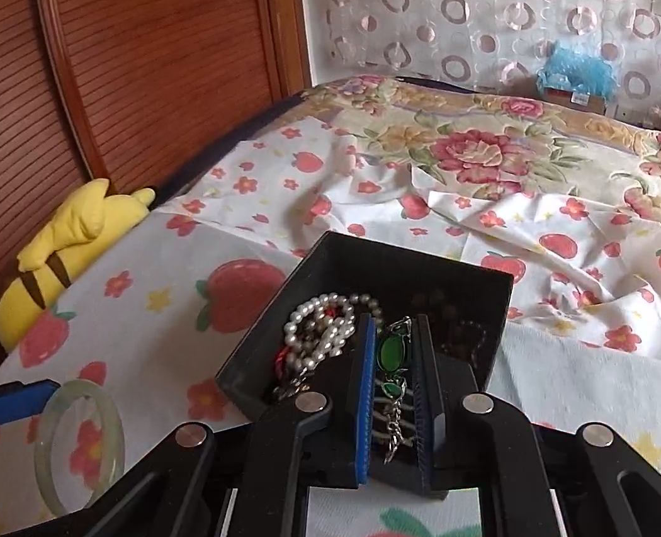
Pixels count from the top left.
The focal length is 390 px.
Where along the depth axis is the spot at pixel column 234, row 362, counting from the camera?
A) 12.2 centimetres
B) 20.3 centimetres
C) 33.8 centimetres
B)
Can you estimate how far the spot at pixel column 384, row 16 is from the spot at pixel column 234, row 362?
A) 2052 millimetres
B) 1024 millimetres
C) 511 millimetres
A)
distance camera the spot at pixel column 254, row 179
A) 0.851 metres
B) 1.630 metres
A)
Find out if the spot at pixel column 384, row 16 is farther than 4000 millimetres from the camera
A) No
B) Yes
A)
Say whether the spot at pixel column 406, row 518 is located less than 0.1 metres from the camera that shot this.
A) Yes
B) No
B)
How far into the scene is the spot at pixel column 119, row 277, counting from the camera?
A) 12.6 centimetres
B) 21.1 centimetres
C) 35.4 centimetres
C)
